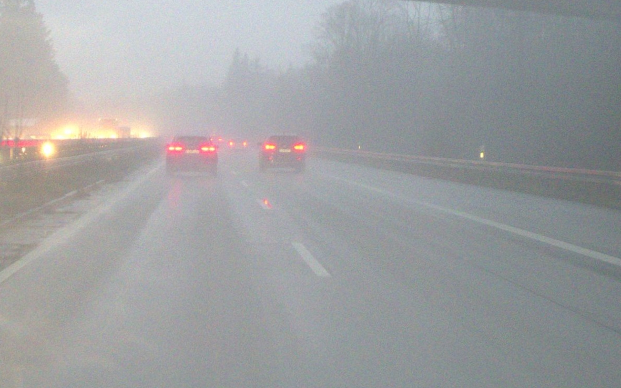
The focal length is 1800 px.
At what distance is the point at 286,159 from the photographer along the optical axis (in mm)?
75929

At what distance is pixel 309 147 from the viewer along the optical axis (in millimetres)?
76065

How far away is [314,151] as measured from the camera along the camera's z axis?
76.1 metres

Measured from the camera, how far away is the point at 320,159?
7610 centimetres
